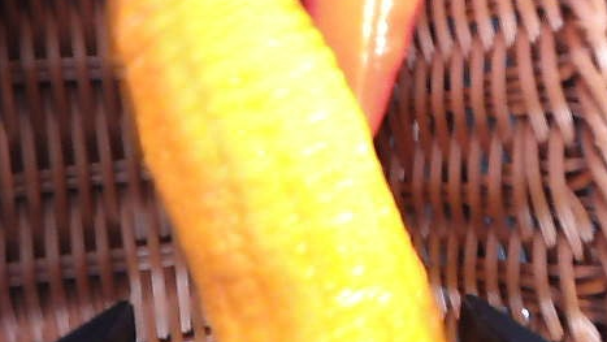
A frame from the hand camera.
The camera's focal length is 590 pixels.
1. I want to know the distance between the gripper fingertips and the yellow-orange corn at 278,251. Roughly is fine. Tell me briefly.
The distance separating the yellow-orange corn at 278,251 from the fingertips is 2 centimetres.
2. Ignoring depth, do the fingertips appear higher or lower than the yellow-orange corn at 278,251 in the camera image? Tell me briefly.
In the camera image, the fingertips appear lower than the yellow-orange corn at 278,251.
